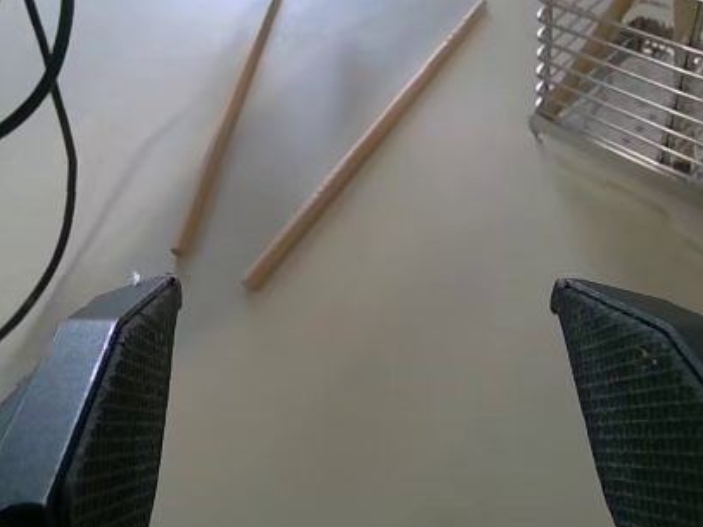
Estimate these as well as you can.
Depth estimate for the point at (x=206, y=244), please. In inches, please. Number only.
14.1

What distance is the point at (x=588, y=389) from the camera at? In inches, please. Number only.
3.9

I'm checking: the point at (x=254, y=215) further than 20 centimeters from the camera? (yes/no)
Yes

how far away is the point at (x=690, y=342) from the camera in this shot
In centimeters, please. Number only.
7.9

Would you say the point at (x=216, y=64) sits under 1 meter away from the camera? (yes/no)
Yes

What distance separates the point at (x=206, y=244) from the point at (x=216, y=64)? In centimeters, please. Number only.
15.5

